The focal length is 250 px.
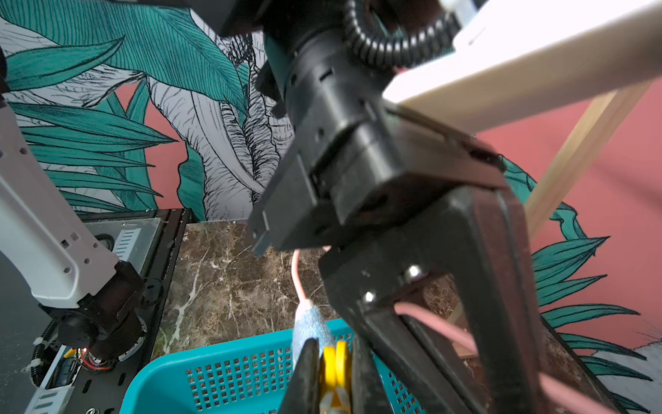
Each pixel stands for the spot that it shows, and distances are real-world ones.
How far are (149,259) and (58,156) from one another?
260 mm

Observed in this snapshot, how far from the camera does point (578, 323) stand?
46.6cm

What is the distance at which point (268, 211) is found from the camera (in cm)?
7.6

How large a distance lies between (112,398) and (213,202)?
39.4 cm

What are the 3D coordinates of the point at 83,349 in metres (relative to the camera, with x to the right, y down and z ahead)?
(-0.342, 0.183, 0.348)

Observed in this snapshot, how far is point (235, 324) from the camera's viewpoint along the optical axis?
43.0cm

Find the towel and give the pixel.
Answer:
[309,322]

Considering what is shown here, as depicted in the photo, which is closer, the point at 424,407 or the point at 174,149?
the point at 424,407

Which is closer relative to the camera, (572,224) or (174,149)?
(572,224)

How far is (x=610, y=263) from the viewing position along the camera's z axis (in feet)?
1.374

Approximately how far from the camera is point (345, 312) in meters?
0.094

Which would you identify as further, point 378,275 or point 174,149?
point 174,149

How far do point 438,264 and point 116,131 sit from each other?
648mm

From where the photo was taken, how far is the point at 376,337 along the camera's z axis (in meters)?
0.087

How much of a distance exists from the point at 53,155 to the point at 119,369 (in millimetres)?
423

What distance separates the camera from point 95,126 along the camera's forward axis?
19.24 inches

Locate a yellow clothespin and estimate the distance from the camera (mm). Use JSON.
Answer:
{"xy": [335, 373], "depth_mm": 79}

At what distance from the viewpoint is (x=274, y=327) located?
43.2 centimetres

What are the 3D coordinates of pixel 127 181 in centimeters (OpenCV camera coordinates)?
(-45.5, -5.4, 56.4)
